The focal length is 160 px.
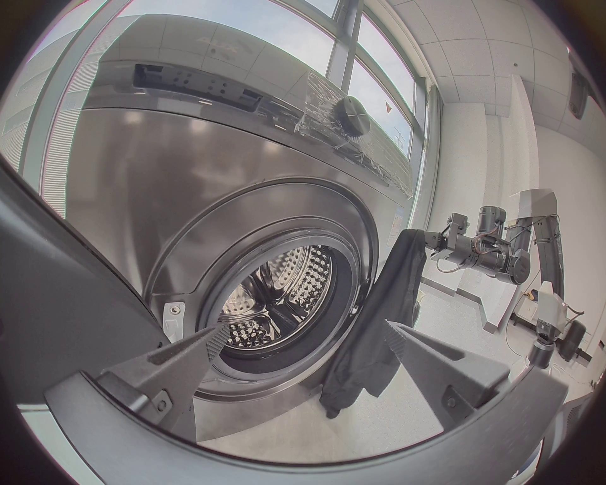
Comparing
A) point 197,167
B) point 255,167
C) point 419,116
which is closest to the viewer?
point 197,167

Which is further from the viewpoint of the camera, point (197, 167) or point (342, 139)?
point (342, 139)

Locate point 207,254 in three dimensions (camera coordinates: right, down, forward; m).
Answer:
(-0.097, 0.013, 0.154)

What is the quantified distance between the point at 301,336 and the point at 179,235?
381mm

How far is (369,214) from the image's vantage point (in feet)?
0.936

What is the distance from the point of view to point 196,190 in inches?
4.83

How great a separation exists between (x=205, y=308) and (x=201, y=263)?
2.17 inches

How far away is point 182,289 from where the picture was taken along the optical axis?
0.482ft

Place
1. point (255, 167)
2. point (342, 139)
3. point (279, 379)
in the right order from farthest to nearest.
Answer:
point (279, 379), point (342, 139), point (255, 167)

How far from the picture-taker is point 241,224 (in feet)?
0.548

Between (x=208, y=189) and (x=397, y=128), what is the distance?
2018 millimetres

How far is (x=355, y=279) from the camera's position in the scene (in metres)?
0.338

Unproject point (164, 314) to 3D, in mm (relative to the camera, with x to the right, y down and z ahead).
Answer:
(-149, 78, 136)

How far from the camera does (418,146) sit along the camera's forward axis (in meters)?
1.608

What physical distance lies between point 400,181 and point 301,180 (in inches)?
10.12

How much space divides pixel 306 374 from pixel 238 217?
0.430 metres

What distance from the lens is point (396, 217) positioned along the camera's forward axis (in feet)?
1.205

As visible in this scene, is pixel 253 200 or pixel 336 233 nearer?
pixel 253 200

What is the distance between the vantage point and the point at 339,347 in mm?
408

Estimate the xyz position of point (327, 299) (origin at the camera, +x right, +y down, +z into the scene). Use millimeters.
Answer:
(64, 146, 403)

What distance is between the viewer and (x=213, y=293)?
0.545 feet

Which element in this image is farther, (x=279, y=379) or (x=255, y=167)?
(x=279, y=379)

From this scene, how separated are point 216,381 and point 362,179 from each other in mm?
412
